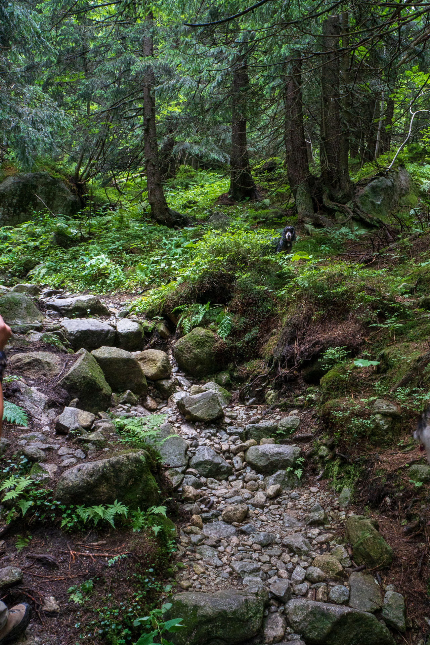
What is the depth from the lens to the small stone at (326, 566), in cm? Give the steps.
Edge pixels: (317, 555), (343, 576)
Real size across the view ≈ 27.2 cm
Size in the image = sqrt((343 - 317)^2 + (576 - 555)^2) = 33 px
Focal length ≈ 370 px
Depth = focal length * real size / size in the image = 370 * 27.2 / 33 = 305.0 cm
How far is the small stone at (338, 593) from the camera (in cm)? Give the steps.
Edge pixels: (328, 594), (349, 594)
Real size across the view ≈ 16.2 cm
Size in the image = 349 - 328 = 21 px
Depth = focal length * real size / size in the image = 370 * 16.2 / 21 = 285.4 cm
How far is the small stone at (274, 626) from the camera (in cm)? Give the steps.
Edge pixels: (274, 612), (274, 643)
Real size across the view ≈ 21.8 cm
Size in the image = 643 - 612 = 31 px
Depth = focal length * real size / size in the image = 370 * 21.8 / 31 = 260.2 cm
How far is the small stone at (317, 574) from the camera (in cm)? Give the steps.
Edge pixels: (305, 575), (325, 575)
Real size across the view ≈ 16.1 cm
Size in the image = 325 - 305 = 20 px
Depth = focal length * real size / size in the image = 370 * 16.1 / 20 = 297.9 cm
